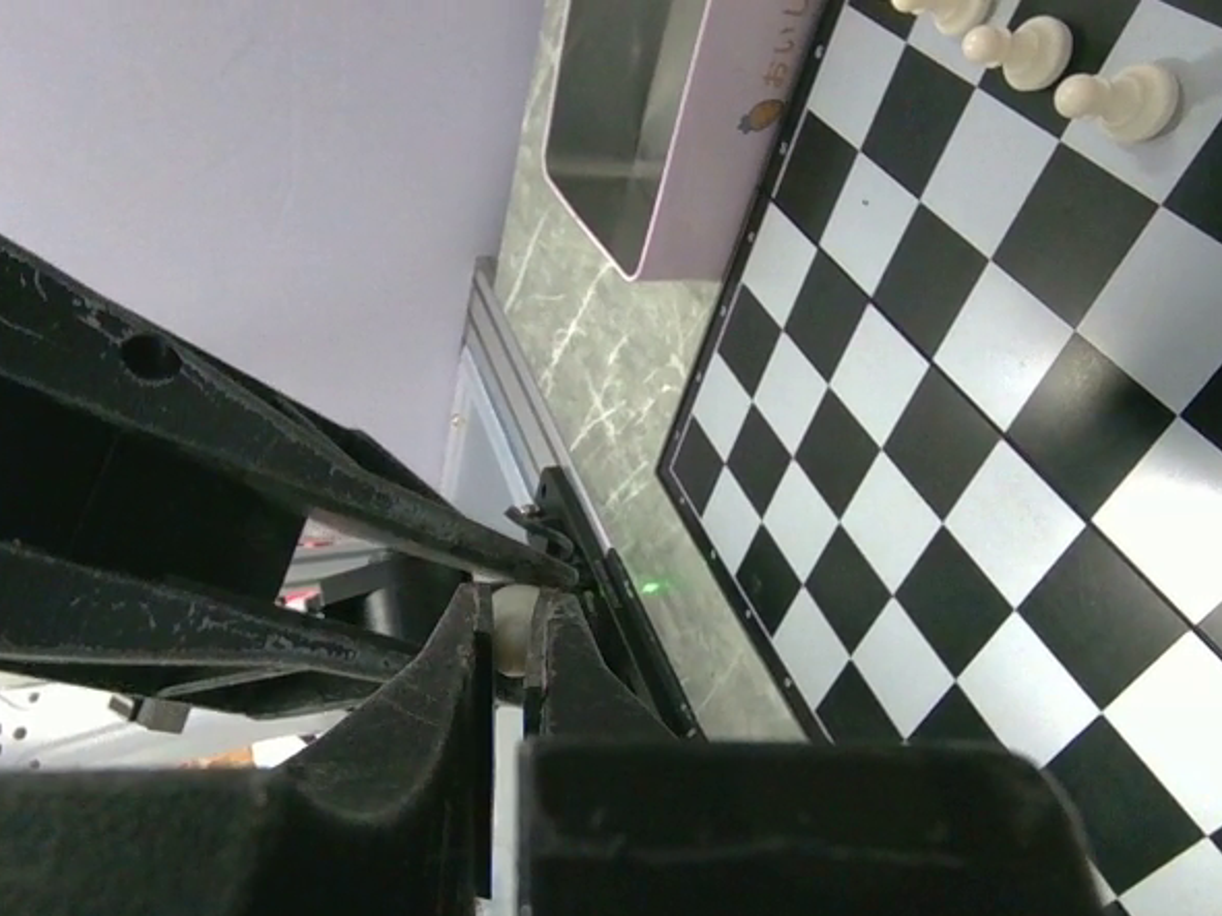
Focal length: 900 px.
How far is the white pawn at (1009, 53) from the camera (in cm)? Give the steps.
Real size ≈ 2.5 cm
Endpoints: (964, 53), (1070, 53)
Size in the image = 1070 - 964 = 106 px
Depth = focal length × real size / size in the image = 900 × 2.5 / 106 = 21.2 cm
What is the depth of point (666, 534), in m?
0.442
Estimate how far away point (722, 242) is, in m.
0.339
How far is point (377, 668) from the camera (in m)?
0.152
